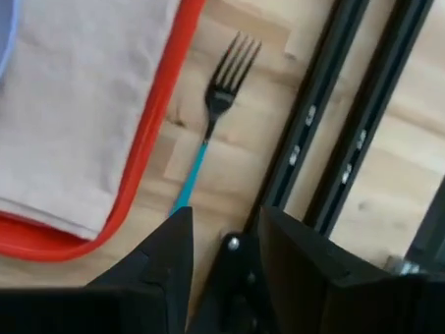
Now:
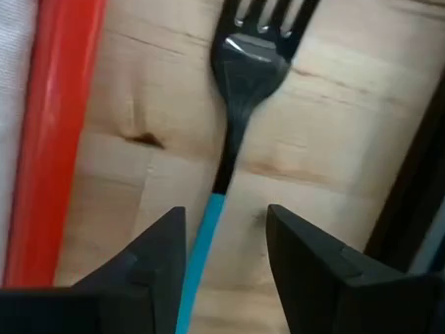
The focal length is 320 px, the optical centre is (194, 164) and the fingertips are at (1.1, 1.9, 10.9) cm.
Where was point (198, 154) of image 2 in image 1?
[197, 131]
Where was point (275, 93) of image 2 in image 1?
[228, 110]
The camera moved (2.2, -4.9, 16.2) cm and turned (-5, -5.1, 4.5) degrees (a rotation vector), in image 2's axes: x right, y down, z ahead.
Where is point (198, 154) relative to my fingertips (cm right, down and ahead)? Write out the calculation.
In image 1: (197, 131)
Lens distortion: small
Without the rotation = (197, 131) rotated by (5, 5.1, -4.5) degrees = (222, 101)
Shift in y = 101 - 154 = -53 px
Pixels from centre = 101 - 164 = -63 px
Depth = (focal length * move down - pixels from centre * move ahead) / shift = (320 * (-4.9) - (-63) * 16.2) / (-53) = (-1568 - (-1020.6)) / (-53) = -547.4 / (-53) = 10.3 cm
Right of the camera = (x - centre x) * depth / focal length = (198 - 194) * 10.3 / 320 = 0.1 cm
Down from the camera = (y - centre y) * depth / focal length = (154 - 164) * 10.3 / 320 = -0.3 cm
Offset = (right, down, depth) - fingertips = (0.1, -0.3, 10.3) - (1.1, 1.9, 10.9) = (-1.0, -2.2, -0.6) cm
Between the fingers? no
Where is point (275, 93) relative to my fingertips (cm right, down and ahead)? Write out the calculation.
In image 1: (228, 110)
Lens distortion: small, but the shift is too small to rely on once the turn is undone
Depth by eye ≈ 10.1 cm
Right of the camera = (x - centre x) * depth / focal length = (275 - 194) * 10.1 / 320 = 2.6 cm
Down from the camera = (y - centre y) * depth / focal length = (93 - 164) * 10.1 / 320 = -2.2 cm
Offset = (right, down, depth) - fingertips = (2.6, -2.2, 10.1) - (1.1, 1.9, 10.9) = (1.5, -4.1, -0.8) cm
Between the fingers? no
